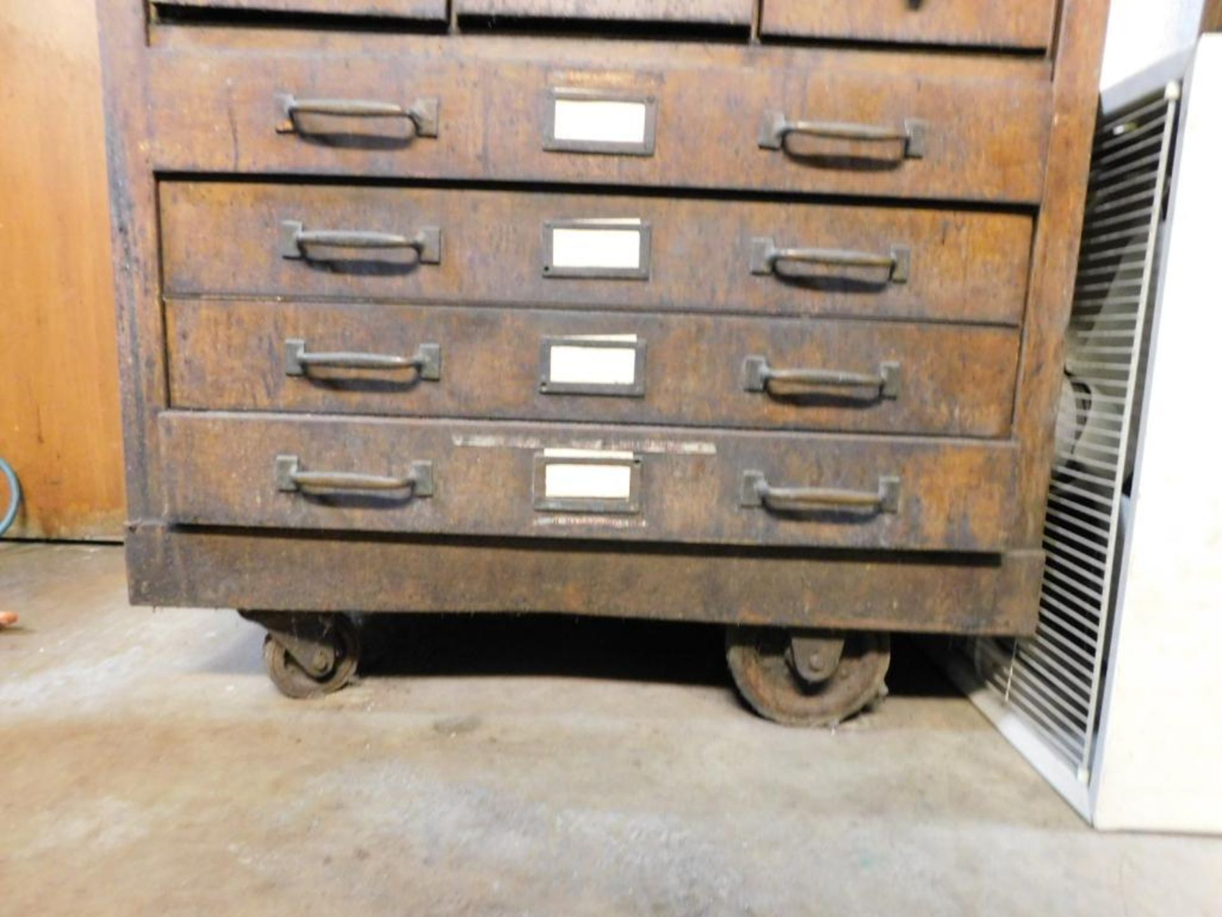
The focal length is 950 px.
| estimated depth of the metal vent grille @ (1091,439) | 26.7 inches |
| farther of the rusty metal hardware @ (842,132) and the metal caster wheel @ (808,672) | the metal caster wheel |
